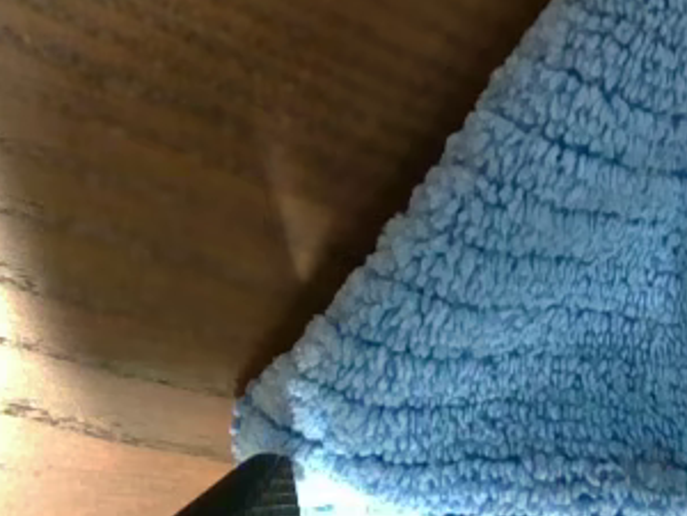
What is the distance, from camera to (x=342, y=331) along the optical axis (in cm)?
9.6

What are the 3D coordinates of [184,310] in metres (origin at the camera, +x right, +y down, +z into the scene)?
(-0.020, 0.007, 0.102)

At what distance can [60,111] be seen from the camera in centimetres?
8.7

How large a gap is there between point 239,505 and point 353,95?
49 millimetres

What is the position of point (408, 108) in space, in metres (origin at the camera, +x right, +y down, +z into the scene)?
(0.009, -0.019, 0.096)

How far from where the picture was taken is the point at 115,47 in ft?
0.278

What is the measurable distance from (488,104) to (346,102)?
0.018 metres

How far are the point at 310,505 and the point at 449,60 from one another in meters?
0.061

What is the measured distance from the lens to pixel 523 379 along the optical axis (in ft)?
0.327

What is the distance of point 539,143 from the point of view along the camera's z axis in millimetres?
90

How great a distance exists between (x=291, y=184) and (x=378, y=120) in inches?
0.54

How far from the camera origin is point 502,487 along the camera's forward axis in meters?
0.098

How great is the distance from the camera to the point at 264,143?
9.4 cm

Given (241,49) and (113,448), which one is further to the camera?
(113,448)

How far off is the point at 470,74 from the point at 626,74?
20mm

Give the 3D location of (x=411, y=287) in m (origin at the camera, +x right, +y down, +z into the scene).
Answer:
(0.009, 0.004, 0.093)

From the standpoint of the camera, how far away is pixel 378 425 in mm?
96

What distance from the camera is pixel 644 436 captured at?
10.1 cm

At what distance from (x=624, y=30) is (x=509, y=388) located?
49 mm
